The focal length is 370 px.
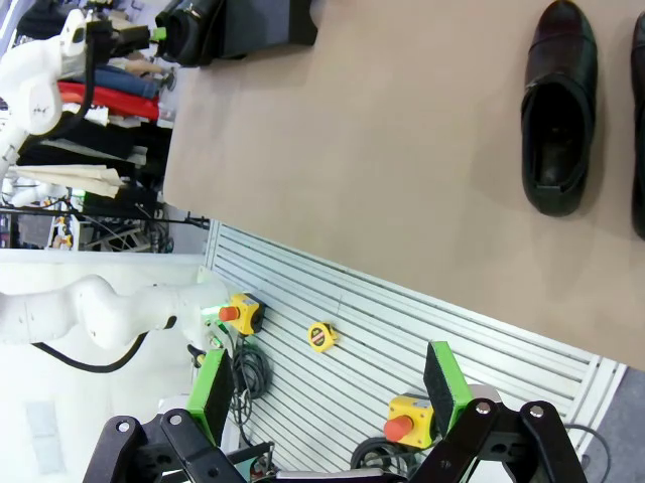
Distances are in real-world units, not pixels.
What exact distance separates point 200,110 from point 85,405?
1671mm

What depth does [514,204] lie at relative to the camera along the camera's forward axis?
38.8cm

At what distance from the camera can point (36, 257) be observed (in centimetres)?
146.0

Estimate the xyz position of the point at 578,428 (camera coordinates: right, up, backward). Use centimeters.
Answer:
(39.2, -27.2, -41.2)

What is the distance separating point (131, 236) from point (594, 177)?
3632mm

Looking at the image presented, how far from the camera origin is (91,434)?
157.1 centimetres

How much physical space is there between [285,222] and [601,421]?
62.5cm

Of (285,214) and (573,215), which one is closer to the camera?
(573,215)

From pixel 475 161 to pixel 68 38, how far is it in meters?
0.688

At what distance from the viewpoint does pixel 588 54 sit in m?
0.274

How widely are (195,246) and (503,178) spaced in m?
2.537

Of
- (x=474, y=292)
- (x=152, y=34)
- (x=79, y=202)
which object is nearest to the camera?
(x=474, y=292)

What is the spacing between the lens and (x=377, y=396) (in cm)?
67.0

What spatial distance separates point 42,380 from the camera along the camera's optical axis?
1.364 m

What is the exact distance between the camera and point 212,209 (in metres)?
0.799

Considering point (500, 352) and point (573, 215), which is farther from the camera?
point (500, 352)

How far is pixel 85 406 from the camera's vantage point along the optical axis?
60.90 inches

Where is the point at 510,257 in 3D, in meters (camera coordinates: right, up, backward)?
(0.220, -0.008, -0.391)

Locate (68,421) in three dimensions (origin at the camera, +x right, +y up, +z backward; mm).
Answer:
(-1360, -918, -1469)

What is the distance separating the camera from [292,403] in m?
0.821

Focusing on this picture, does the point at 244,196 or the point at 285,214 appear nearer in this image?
the point at 285,214

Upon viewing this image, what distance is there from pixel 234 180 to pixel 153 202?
253.7cm

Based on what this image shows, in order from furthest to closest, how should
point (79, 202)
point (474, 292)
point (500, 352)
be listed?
point (79, 202), point (500, 352), point (474, 292)
